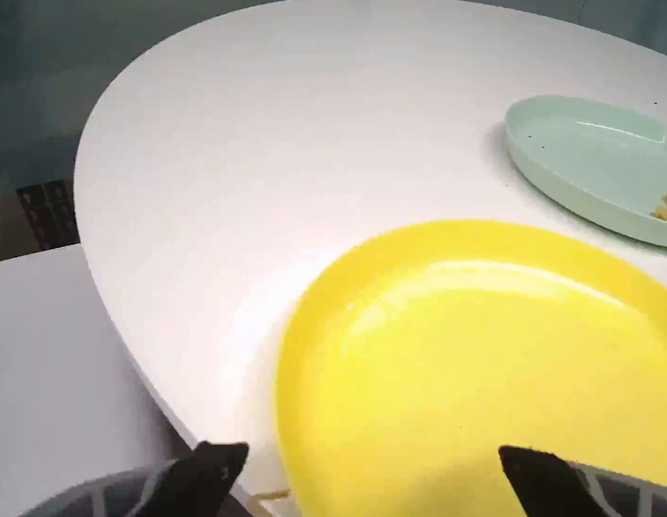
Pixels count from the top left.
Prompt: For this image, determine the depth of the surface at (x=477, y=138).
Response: 0.329 m

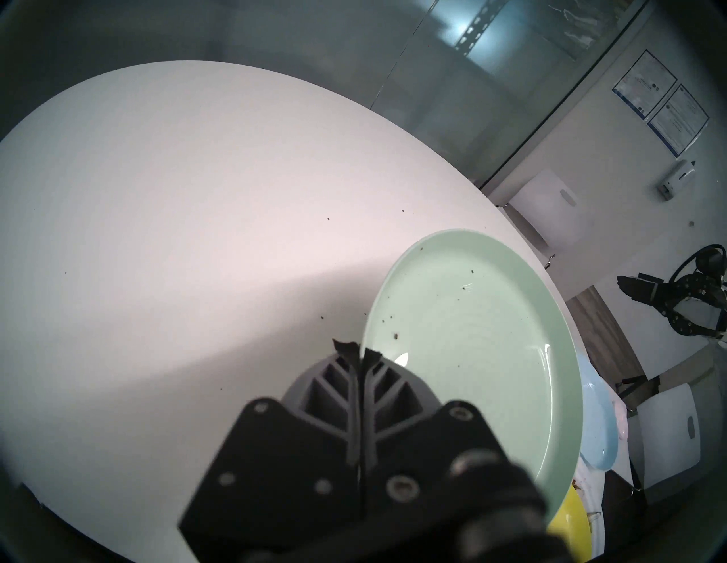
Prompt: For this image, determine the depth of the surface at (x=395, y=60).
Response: 0.700 m

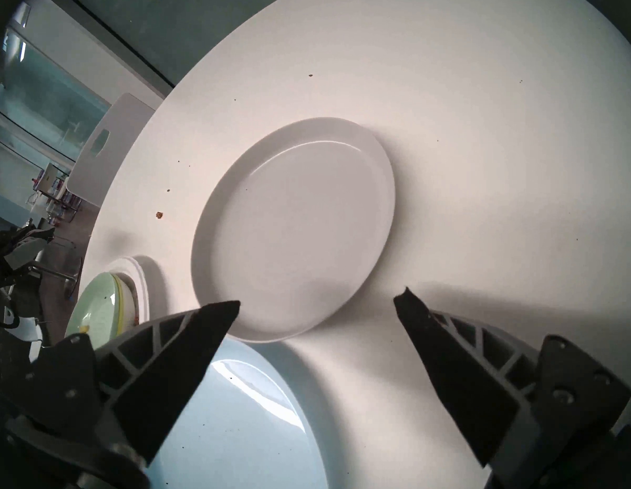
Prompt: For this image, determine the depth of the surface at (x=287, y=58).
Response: 0.333 m

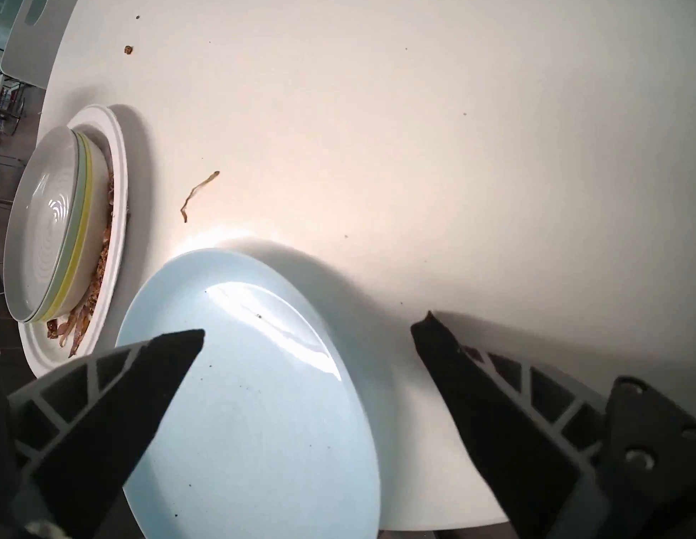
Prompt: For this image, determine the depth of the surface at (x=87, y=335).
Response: 0.216 m

